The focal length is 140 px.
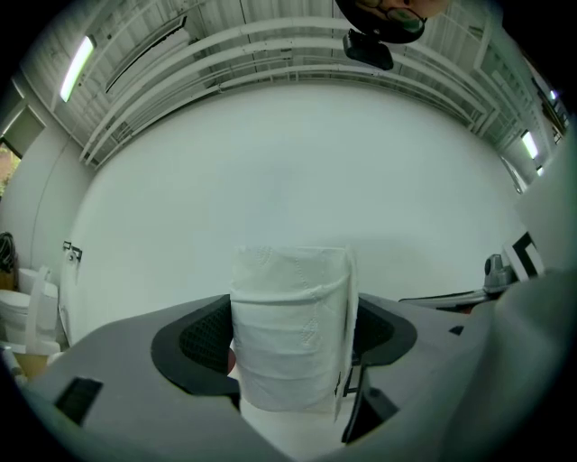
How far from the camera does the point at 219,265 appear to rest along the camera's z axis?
11.05 inches

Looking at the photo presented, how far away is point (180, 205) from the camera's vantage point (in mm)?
367

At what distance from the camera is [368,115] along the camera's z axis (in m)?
0.483

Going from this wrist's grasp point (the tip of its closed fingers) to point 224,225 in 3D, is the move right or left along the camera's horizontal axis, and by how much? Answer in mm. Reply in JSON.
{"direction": "left", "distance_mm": 165}

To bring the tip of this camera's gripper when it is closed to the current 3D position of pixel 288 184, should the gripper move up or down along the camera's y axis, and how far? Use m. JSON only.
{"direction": "up", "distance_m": 0.174}

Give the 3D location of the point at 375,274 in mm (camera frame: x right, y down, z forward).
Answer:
(177, 91, 243)

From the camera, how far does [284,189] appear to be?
1.125ft

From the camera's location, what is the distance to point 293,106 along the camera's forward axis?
1.852 ft

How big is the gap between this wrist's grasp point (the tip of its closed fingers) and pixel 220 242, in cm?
25.7

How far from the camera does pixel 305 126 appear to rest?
466 mm

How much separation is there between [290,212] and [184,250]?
293 millimetres

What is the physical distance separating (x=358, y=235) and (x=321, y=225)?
3.33 inches

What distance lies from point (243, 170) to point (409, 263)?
50.7 centimetres

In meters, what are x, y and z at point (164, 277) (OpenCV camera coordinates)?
(-0.333, 0.127, 0.280)

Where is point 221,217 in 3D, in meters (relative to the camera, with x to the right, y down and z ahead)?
(-0.173, -0.034, 0.330)

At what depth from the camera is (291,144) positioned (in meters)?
0.420

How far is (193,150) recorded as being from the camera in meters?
0.493

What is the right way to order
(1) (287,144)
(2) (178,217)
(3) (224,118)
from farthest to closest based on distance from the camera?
(3) (224,118)
(1) (287,144)
(2) (178,217)

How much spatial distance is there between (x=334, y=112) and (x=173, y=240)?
826mm

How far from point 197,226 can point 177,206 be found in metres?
0.142

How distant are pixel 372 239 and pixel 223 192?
0.405m

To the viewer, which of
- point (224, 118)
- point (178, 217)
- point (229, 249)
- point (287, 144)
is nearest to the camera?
point (229, 249)

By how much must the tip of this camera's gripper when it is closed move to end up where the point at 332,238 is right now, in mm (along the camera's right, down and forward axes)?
(85, -36, 171)

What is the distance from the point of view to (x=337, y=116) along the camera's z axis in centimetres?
49.1

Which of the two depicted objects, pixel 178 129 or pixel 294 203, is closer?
pixel 294 203

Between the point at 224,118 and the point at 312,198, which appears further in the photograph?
the point at 224,118

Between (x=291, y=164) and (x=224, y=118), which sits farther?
(x=224, y=118)
